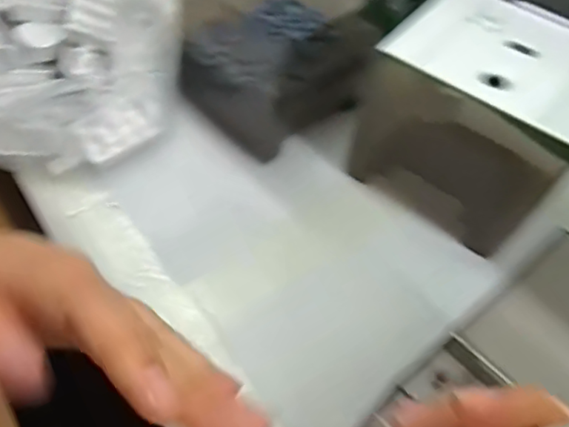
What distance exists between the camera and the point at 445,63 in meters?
0.48

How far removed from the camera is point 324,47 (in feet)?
1.84

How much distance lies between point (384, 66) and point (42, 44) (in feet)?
1.09

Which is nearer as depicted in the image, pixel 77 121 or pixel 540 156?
pixel 77 121

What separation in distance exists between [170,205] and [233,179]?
67 mm

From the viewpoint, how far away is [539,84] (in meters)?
0.47

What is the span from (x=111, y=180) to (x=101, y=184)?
0.01m

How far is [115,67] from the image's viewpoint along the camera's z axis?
1.767ft

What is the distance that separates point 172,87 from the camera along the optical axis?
551mm

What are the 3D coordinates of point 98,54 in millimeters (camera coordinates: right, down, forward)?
(-182, -155, 537)

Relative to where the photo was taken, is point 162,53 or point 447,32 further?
point 162,53

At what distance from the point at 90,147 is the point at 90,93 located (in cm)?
5.1

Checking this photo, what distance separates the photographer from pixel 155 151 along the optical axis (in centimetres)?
53.4

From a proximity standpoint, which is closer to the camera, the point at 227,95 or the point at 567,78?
the point at 567,78

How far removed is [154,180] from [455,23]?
0.942 ft

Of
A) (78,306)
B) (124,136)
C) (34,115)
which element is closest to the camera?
(78,306)

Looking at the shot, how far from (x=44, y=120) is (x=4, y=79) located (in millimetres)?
53

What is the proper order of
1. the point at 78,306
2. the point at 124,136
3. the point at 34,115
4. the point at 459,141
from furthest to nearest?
the point at 459,141 > the point at 124,136 > the point at 34,115 > the point at 78,306

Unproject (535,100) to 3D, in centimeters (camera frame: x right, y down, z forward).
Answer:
(17.8, -8.3, 46.0)

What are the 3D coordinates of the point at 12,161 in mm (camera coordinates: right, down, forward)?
(-254, -49, 500)

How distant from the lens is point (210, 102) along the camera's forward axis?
22.02 inches

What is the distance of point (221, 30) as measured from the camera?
558 millimetres

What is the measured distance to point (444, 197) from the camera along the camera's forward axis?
21.42 inches
